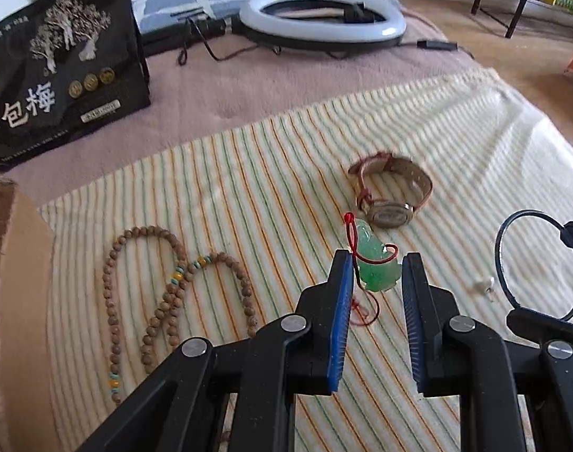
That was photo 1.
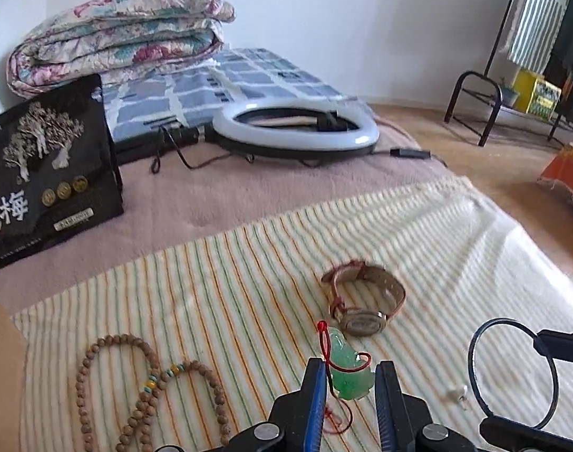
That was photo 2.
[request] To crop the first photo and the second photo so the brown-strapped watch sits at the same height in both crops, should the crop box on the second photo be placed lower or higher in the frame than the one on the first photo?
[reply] lower
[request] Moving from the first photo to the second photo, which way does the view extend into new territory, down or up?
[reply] up
